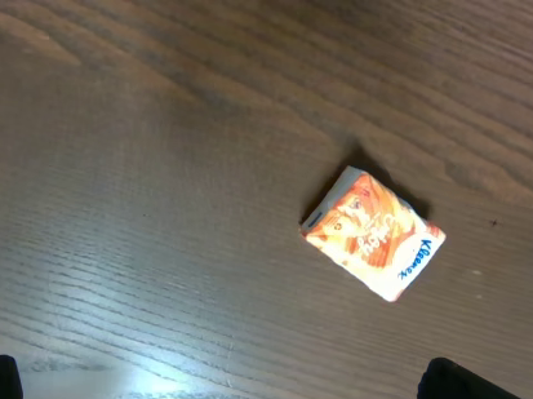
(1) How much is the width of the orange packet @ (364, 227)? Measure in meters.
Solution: ~0.052 meters.
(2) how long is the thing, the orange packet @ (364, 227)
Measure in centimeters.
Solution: ~7.4 centimeters.
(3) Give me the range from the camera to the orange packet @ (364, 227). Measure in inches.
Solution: ~9.7 inches.
